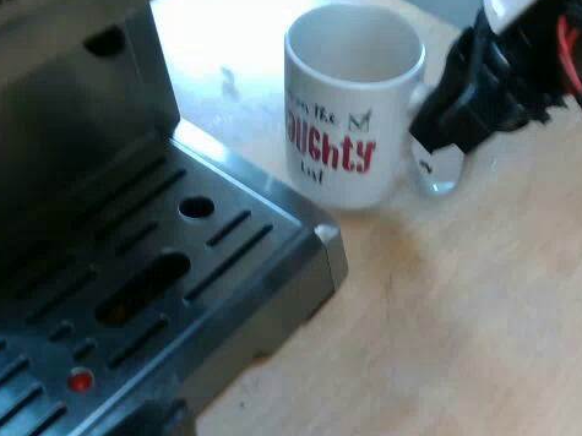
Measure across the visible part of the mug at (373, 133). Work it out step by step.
Real size ≈ 12.0 cm
Opposite edges: (370, 6), (376, 203)
Apparent size = √((376 - 370)² + (203 - 6)²) = 197 px
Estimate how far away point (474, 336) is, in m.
0.453
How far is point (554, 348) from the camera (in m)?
0.455
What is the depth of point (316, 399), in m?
0.412
